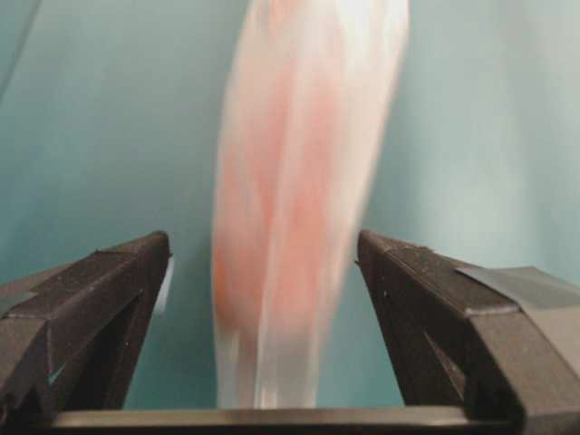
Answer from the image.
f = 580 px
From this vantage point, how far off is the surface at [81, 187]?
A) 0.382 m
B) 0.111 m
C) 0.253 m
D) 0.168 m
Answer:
C
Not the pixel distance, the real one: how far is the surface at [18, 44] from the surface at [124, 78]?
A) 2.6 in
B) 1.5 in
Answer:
A
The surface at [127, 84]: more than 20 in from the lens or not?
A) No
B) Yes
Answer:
A
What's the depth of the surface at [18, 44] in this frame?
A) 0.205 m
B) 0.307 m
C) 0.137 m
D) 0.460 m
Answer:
B
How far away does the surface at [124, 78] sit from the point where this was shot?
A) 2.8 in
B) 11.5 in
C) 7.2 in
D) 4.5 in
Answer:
B
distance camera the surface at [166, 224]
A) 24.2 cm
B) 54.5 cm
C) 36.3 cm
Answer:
A
